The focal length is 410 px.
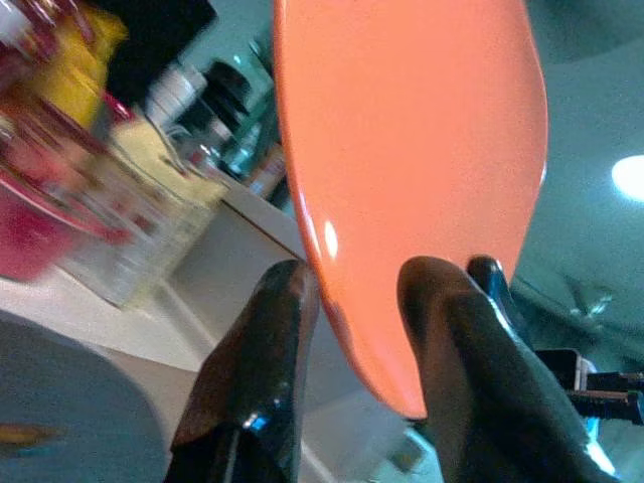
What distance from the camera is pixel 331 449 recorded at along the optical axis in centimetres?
44.6

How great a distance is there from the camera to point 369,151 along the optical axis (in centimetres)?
13.9

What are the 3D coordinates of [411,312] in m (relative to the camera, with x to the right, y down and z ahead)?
(0.019, 0.016, 0.091)

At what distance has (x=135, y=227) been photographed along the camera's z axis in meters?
0.493

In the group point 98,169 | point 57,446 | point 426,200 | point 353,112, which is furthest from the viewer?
point 98,169

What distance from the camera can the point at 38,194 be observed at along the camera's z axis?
1.281 feet

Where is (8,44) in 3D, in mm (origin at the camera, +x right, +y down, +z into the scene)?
(-302, -187, 384)

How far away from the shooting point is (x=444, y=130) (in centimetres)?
17.8

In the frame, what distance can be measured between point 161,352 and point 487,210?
0.425 m

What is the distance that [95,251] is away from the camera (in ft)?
1.610

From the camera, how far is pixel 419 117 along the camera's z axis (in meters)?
0.163

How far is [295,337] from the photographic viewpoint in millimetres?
70

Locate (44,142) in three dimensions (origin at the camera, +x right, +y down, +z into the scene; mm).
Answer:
(-280, -98, 400)

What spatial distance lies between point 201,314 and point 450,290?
0.552m

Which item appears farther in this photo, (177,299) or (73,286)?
(177,299)

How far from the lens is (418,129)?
16.3 cm

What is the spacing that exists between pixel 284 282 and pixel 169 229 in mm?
452

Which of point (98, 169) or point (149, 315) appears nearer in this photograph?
point (98, 169)

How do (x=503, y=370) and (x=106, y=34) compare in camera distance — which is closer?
(x=503, y=370)

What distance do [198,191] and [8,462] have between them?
0.359 metres

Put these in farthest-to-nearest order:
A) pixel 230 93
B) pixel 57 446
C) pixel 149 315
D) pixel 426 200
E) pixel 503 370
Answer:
pixel 230 93 → pixel 149 315 → pixel 57 446 → pixel 426 200 → pixel 503 370

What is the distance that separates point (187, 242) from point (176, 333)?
13.7cm

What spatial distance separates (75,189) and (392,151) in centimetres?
39.1
